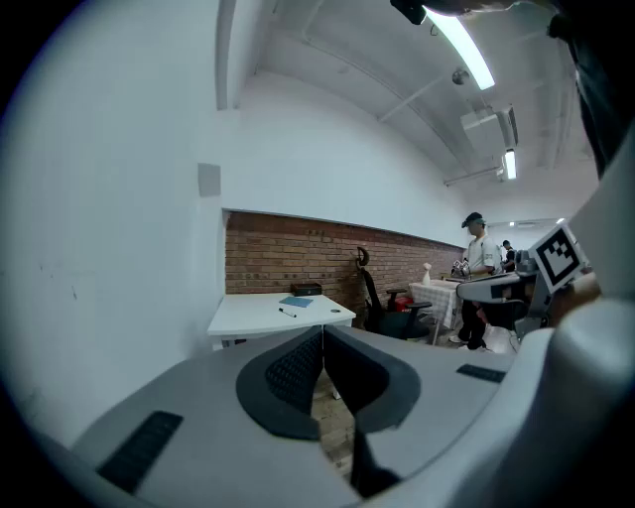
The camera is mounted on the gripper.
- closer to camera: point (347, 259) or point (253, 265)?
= point (253, 265)
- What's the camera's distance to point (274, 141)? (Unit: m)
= 1.08
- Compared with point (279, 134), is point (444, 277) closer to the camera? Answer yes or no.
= No
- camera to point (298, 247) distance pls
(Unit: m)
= 1.35
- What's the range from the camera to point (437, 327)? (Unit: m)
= 1.47
